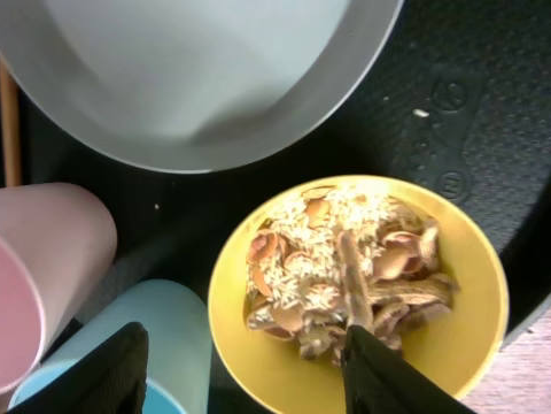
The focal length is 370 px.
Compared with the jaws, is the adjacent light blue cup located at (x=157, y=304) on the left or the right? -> Left
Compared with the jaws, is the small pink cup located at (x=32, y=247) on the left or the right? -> Left
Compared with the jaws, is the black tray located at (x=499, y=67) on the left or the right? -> Right
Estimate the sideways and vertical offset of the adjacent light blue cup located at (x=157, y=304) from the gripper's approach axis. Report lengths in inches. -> Left by 1.6 inches, down by 1.9 inches
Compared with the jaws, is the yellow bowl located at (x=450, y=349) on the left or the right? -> Right
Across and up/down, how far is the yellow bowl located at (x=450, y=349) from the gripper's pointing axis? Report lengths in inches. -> Right by 3.7 inches, down by 2.3 inches
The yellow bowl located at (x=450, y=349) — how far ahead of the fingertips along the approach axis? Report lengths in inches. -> Approximately 2.2 inches
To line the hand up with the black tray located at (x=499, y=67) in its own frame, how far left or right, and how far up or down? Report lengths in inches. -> Right by 4.5 inches, up by 2.3 inches
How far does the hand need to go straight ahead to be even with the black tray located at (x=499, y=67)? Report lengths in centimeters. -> Approximately 10.3 centimeters
